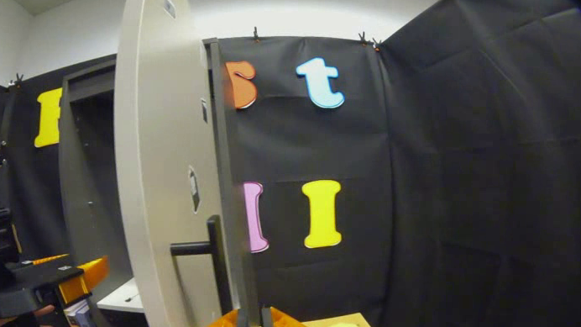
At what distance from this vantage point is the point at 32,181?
706 mm

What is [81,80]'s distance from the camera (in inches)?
16.25

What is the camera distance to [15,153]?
0.674 m

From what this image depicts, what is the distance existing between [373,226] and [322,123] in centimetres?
51.9

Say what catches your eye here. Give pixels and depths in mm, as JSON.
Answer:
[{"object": "door", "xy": [156, 172], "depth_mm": 140}]

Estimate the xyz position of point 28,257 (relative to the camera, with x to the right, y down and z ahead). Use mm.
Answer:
(-1044, 414, 636)

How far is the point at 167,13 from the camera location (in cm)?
18.9

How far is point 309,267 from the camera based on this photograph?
1.003m

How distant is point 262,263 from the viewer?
970mm

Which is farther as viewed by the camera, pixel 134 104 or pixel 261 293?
pixel 261 293

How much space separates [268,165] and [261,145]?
9.0cm

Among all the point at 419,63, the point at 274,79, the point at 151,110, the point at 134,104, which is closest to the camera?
the point at 134,104

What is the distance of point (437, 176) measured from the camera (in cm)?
85.6

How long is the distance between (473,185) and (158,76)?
0.856 meters

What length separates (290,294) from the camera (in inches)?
38.57

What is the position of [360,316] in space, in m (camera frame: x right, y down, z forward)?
(0.282, 0.614, 0.815)

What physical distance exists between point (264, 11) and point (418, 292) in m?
1.581

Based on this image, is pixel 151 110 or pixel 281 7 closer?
pixel 151 110
